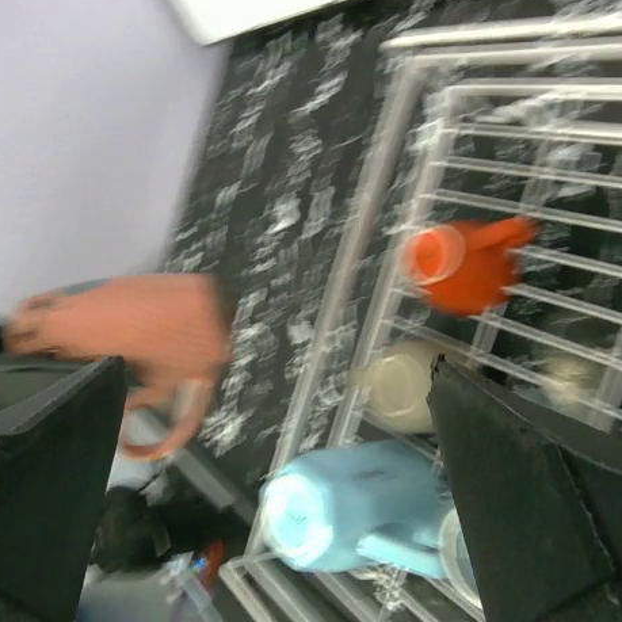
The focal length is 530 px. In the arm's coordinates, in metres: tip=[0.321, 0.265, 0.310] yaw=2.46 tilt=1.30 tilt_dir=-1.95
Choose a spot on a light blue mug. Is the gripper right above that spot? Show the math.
Light blue mug: at (348, 507)
Spot straight below the gripper: (614, 420)
Gap right in the image ≈ -0.108 m
Gap up in the image ≈ -0.049 m
Image right, in the arm's axes = (cos(yaw), sin(yaw)) = (cos(2.46), sin(2.46)) = (-0.777, 0.630)
Image up, in the arm's axes = (-sin(yaw), cos(yaw)) = (-0.630, -0.777)
Move = gap right * image right + gap up * image up = -0.108 * (-0.777, 0.630) + (-0.049) * (-0.630, -0.777) = (0.115, -0.030) m
Goal = tip + move = (0.321, 0.265) + (0.115, -0.030) = (0.436, 0.235) m
Distance to move = sqrt(0.115^2 + (-0.030)^2) = 0.119 m
Lined up (within 0.02 m)? 0.119 >= 0.02, so no
